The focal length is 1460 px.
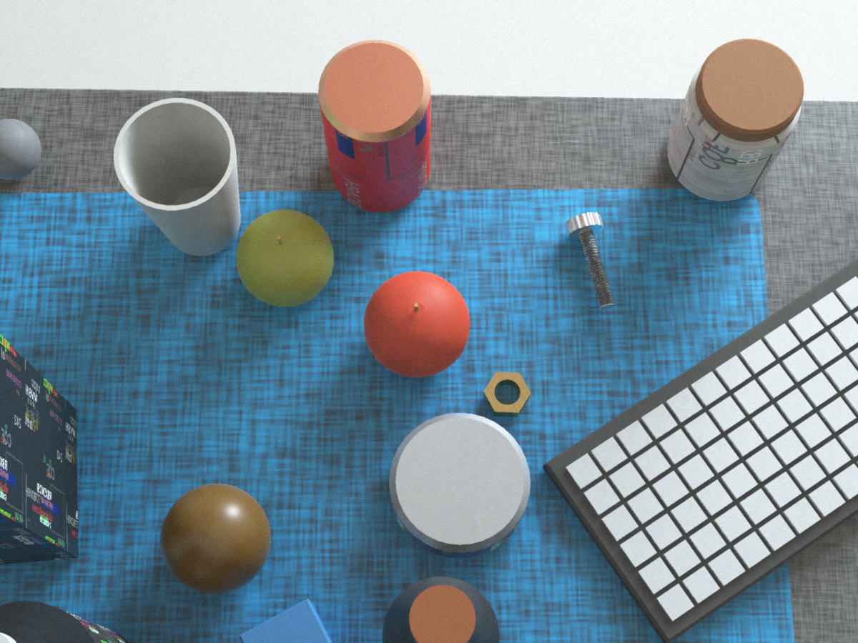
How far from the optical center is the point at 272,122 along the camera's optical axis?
3.214 ft

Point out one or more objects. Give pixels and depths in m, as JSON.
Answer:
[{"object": "can", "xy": [459, 485], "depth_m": 0.871}, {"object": "bolt", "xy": [585, 233], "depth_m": 0.937}]

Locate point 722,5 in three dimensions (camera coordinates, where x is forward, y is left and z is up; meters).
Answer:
(2.036, -0.410, 0.442)

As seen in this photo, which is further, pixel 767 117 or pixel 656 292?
pixel 656 292

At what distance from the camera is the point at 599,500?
88.7cm

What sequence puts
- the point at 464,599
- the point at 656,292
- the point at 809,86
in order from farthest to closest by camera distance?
1. the point at 809,86
2. the point at 656,292
3. the point at 464,599

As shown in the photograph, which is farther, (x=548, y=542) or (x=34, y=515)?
(x=548, y=542)

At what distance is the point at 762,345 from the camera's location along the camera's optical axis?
3.002 feet

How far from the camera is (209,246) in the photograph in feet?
3.057

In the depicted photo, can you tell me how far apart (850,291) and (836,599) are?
19.3 centimetres

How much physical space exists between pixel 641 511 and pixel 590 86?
1.201 m

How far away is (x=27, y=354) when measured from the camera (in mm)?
931

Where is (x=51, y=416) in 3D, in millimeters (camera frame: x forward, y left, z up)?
(853, 221, -56)

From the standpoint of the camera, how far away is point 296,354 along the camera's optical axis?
36.66 inches

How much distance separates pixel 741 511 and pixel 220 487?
0.315m

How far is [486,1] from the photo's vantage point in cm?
203.8

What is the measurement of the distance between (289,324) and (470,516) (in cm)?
17.7

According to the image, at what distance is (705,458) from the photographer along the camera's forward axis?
897mm
